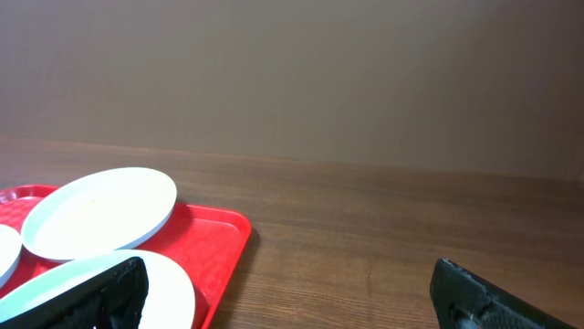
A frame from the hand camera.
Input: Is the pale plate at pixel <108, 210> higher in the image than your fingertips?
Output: yes
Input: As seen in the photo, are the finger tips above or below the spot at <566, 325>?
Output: above
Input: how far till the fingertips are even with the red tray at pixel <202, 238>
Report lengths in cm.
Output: 23.9 cm
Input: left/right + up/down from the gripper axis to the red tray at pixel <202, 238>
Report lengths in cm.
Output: left: 11.6 cm, down: 17.9 cm
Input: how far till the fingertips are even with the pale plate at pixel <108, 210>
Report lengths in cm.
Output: 28.2 cm
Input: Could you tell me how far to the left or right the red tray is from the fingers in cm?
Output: left: 11.6 cm
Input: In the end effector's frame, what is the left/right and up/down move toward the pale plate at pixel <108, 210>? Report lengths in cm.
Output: left: 26.2 cm, down: 16.6 cm
